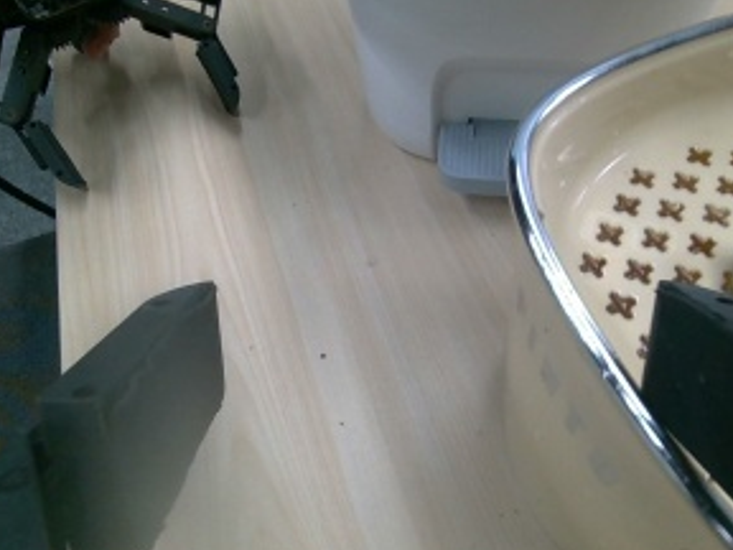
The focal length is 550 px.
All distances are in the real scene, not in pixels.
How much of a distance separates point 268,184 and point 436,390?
147 mm

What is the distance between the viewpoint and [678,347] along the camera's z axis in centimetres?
8.5

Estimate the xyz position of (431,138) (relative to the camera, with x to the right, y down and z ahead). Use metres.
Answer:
(0.033, -0.069, 0.280)

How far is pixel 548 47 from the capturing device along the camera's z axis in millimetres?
220

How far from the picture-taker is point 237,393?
0.238 metres

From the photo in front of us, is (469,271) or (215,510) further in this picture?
(469,271)

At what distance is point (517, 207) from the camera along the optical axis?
0.386 ft

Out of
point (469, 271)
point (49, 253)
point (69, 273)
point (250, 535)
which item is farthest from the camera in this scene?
point (49, 253)

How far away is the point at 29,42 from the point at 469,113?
8.95 inches

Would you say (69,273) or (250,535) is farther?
(69,273)

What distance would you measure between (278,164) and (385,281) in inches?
3.92

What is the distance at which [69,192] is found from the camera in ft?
1.030

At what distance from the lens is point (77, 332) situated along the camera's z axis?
26.4cm

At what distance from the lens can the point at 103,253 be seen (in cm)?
28.9

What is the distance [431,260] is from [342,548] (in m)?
0.131

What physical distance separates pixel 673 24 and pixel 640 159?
96 millimetres

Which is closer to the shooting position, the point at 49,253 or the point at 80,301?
the point at 80,301

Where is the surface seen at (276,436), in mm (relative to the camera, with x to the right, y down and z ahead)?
(-37, 66, 227)

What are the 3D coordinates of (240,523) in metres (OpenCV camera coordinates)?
(-0.048, 0.094, 0.210)

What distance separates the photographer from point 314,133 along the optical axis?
320mm

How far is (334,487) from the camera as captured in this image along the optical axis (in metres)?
0.213

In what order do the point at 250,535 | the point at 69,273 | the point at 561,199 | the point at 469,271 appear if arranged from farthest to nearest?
the point at 69,273 → the point at 469,271 → the point at 250,535 → the point at 561,199

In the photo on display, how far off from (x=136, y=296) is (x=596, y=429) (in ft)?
0.744
